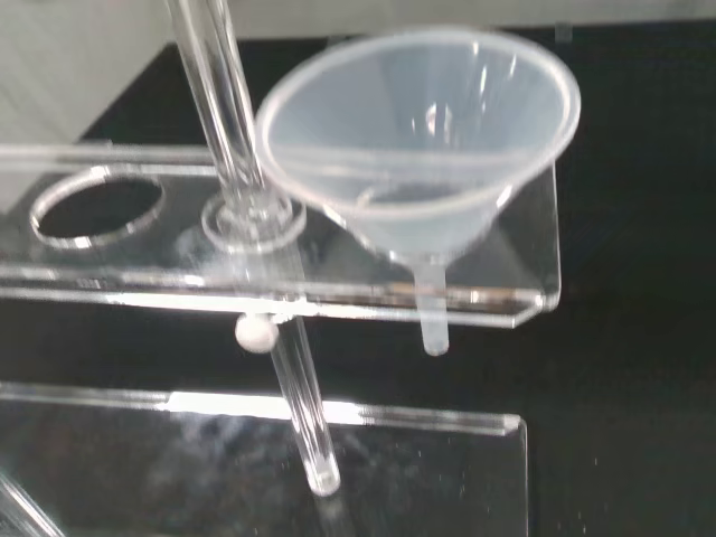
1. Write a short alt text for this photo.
A translucent funnel and a clear tube held in a transparent rack against a black surface.
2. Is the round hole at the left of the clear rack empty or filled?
The round hole at the left is empty.
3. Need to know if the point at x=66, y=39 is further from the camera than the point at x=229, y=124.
Yes
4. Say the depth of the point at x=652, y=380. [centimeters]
~37.4 cm
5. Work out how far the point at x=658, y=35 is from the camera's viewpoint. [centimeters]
~68.7 cm
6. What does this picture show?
It shows a slightly blurry close view of a clear rack with round holes, holding a translucent cone-shaped funnel and a clear tube, with a small white ball-like object near the rack's front edge and a black surface behind.
